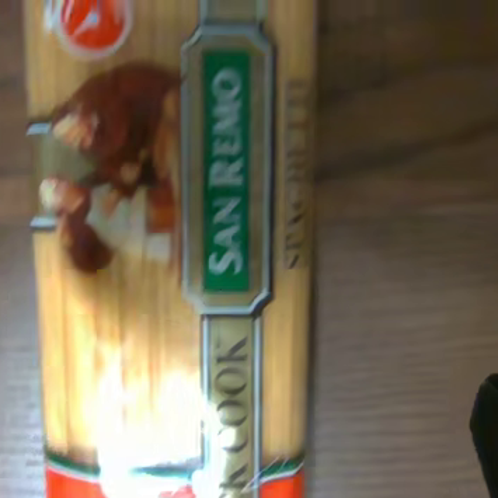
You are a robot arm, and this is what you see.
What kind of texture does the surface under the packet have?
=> It has a streaky wood-grain look.
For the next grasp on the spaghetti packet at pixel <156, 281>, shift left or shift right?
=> left
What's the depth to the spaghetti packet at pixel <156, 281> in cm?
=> 13.1 cm
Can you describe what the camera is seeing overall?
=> A packet of San Remo spaghetti lies on a brownish wood-grain surface, with its lettering turned sideways. Bright glare washes out part of the packet near the bottom of the view. A dark object pokes in at the right edge.
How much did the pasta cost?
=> I can't tell its price from the photo.
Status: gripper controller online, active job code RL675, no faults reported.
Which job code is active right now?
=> RL675.
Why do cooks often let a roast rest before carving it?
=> Resting helps the meat hold on to more of its juices when it is cut.
